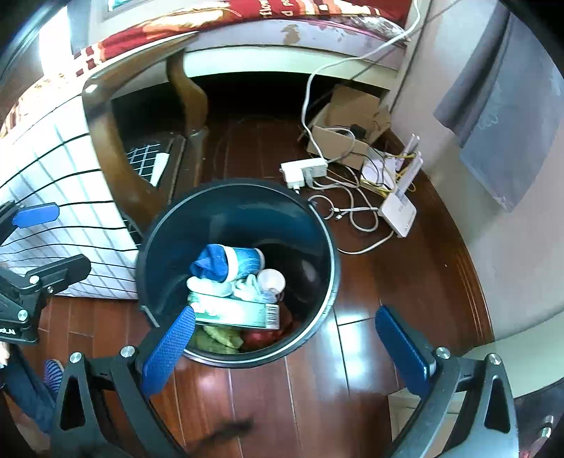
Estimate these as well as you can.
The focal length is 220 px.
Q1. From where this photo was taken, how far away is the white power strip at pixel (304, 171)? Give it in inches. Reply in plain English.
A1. Its depth is about 23.4 in.

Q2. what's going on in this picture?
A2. a robot's grippers are around a black round bin holding a few items, on a shiny wooden floor near a bed with cables and a cardboard box beside it.

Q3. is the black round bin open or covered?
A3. it's open at the top, with no lid on it.

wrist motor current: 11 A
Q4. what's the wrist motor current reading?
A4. 11 A

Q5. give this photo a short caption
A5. black bin on a wooden floor

